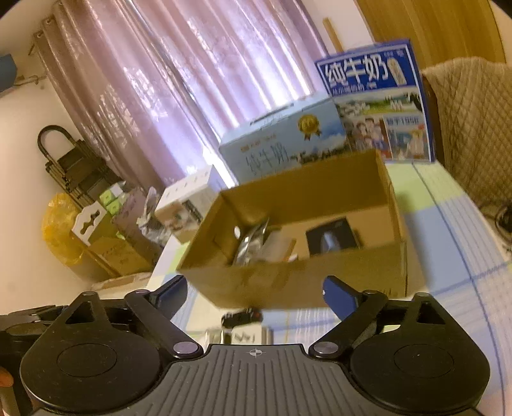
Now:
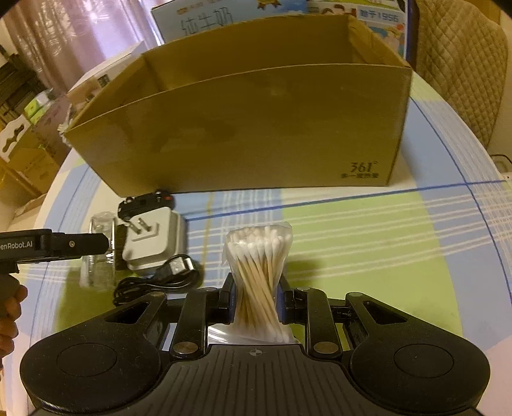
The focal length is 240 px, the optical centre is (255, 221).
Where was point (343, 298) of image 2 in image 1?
hidden
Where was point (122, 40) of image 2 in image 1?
[184, 138]
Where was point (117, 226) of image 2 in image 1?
[224, 336]
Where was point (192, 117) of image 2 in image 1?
[275, 276]
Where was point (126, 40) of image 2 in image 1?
[189, 138]
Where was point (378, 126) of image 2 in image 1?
[389, 273]
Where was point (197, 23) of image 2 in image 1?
[259, 159]
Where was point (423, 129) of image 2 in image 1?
[441, 236]
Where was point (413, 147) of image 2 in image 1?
[431, 257]
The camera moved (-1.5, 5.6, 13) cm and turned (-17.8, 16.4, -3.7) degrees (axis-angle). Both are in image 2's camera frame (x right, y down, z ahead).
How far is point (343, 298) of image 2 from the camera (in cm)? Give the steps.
Same point in image 1: hidden, so can't triangulate
Depth ≈ 17.0 cm
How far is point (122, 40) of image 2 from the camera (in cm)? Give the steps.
Same point in image 1: (184, 138)
Lens distortion: too large to triangulate
Depth ≈ 92.1 cm
